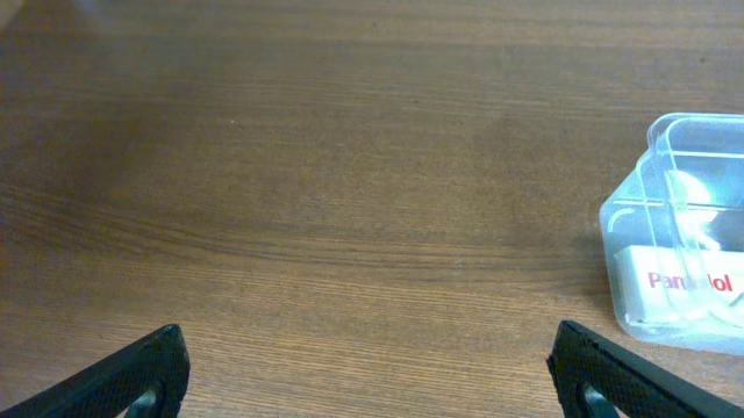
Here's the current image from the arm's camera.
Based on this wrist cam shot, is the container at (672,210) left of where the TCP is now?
Nope
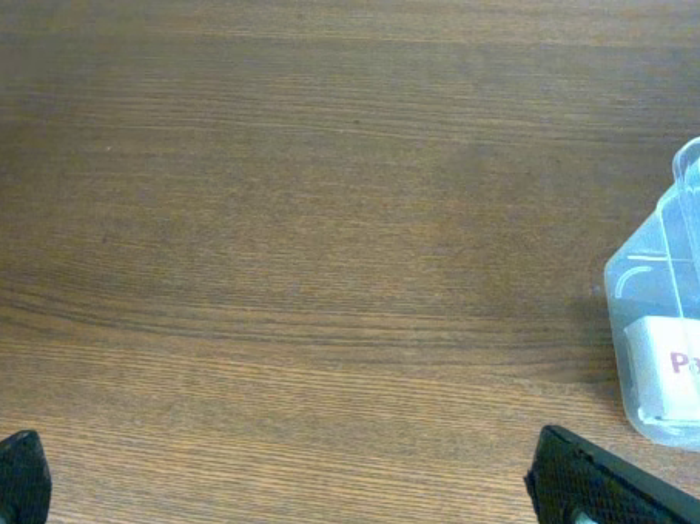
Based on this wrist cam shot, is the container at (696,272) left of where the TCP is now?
Nope
